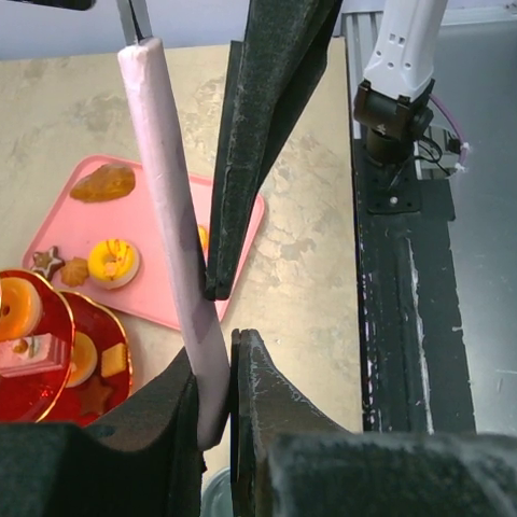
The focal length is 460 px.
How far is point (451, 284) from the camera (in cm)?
56.4
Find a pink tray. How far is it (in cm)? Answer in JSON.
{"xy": [74, 228], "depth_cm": 66.9}
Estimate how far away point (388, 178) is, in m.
0.621
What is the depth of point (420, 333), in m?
0.545
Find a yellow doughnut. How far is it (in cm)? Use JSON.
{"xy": [112, 255], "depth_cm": 61.4}
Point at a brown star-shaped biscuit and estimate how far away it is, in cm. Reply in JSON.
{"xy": [49, 263], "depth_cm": 63.8}
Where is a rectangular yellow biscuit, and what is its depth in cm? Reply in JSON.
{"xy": [112, 361], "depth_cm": 55.5}
